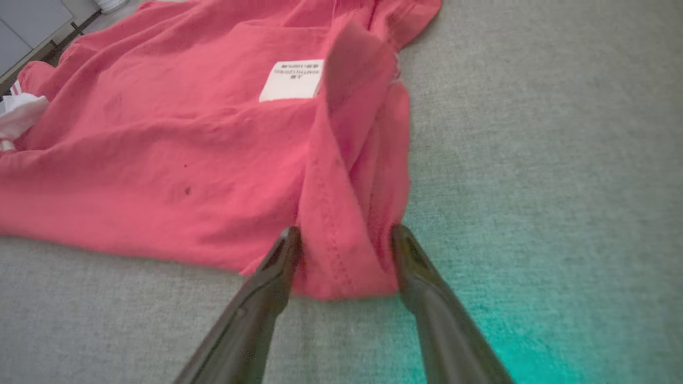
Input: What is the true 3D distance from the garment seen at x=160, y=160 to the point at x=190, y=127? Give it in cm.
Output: 2.3
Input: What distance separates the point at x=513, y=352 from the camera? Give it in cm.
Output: 7.6
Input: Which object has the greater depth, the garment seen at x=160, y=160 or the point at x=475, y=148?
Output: garment seen at x=160, y=160
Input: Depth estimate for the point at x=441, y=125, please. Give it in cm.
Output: 11.4
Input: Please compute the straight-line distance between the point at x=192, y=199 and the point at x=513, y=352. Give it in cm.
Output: 13.5
